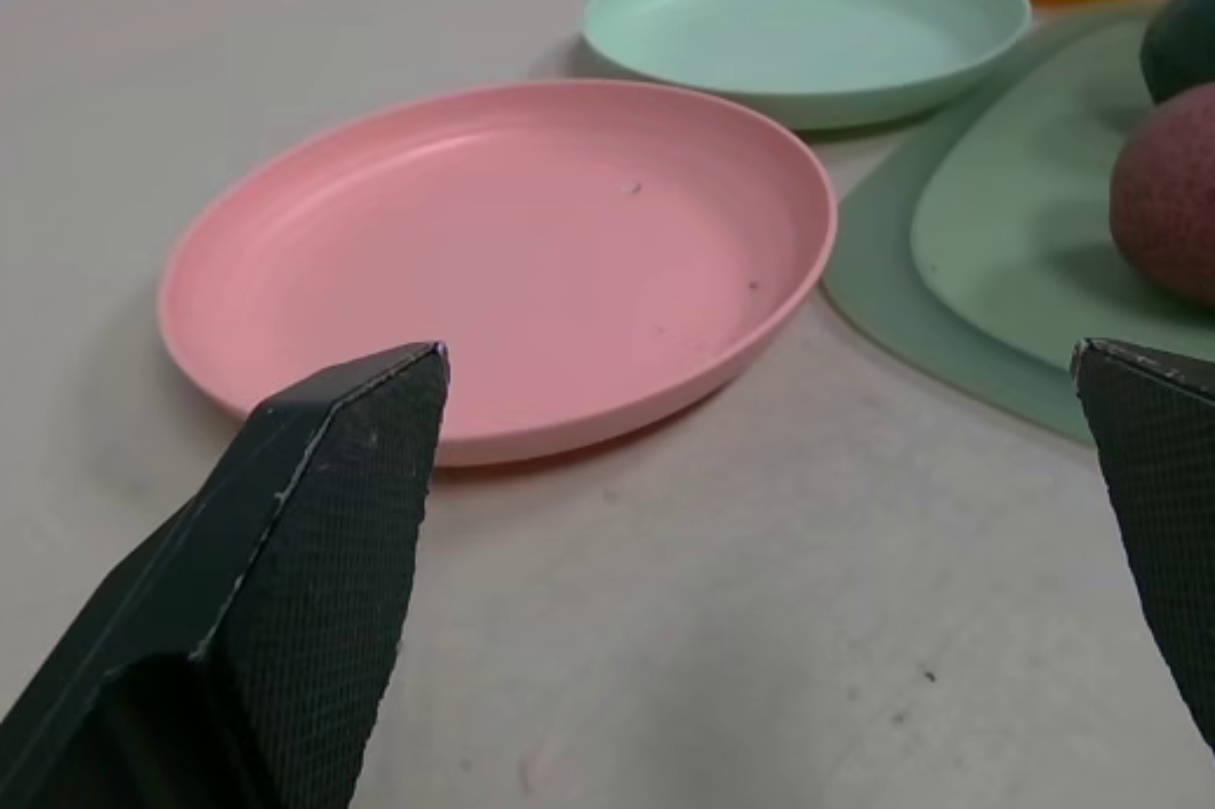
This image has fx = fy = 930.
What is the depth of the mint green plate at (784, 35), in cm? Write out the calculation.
True span ~ 17.8 cm
Edges: (585, 35), (1019, 35)
Apparent span = 1019 - 585 = 434 px
Depth = focal length * true span / apparent span = 930 * 17.8 / 434 = 38.1 cm
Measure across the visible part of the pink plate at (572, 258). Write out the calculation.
True span ~ 17.8 cm
Edges: (166, 340), (833, 207)
Apparent span = sqrt((833 - 166)**2 + (340 - 207)**2) = 680 px
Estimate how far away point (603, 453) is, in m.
0.218
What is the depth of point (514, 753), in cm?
15.9
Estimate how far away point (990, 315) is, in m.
0.245
